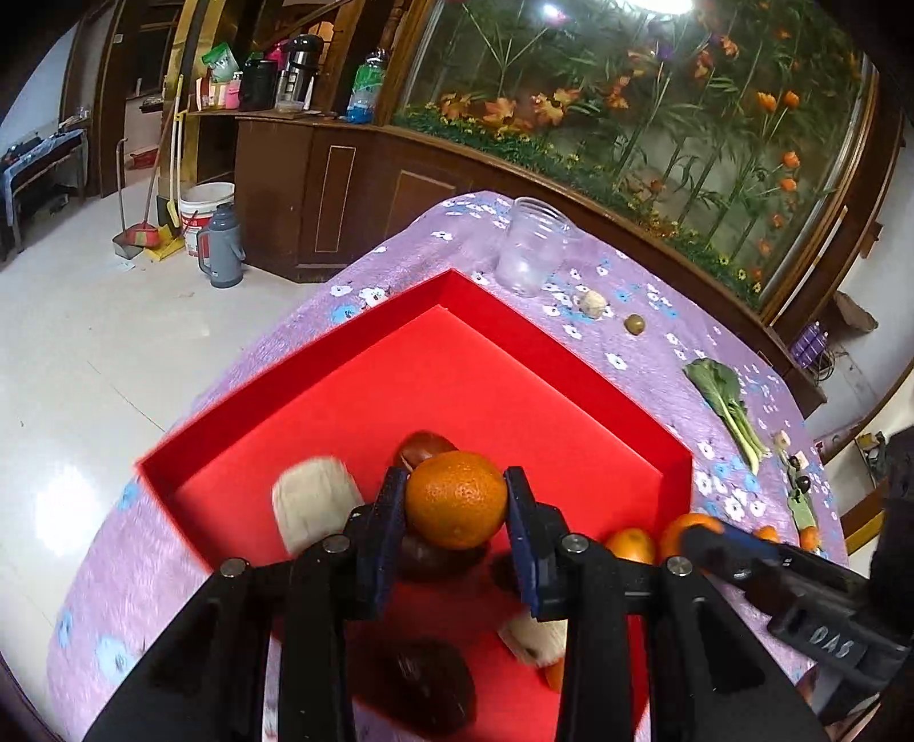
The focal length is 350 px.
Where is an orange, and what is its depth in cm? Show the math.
Location: (455, 493)
Edges: (406, 492), (505, 507)
Size in the image = sqrt((505 - 406)^2 + (507 - 492)^2) = 100 px
Actual size ≈ 3.1 cm
Distance = focal length * actual size / size in the image = 350 * 3.1 / 100 = 10.8 cm
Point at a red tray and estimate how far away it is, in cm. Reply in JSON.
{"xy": [445, 359], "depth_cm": 23.4}
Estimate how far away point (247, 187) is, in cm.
113.8
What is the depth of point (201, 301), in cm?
117.8
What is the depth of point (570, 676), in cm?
4.3
